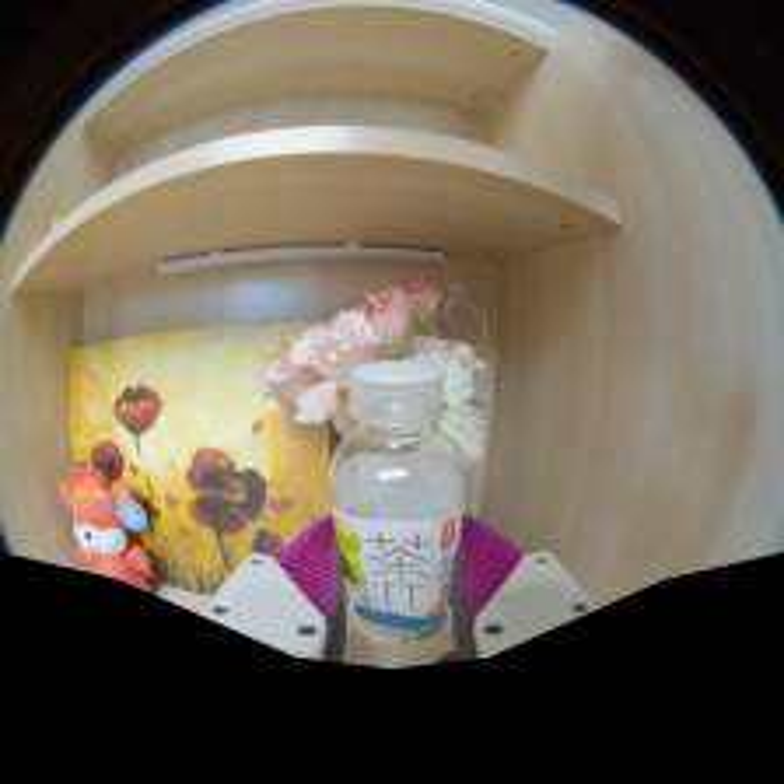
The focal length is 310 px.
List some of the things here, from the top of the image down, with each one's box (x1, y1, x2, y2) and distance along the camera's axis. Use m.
- pink artificial flower bouquet: [259, 280, 486, 462], 0.224 m
- yellow flower painting: [70, 322, 329, 595], 0.335 m

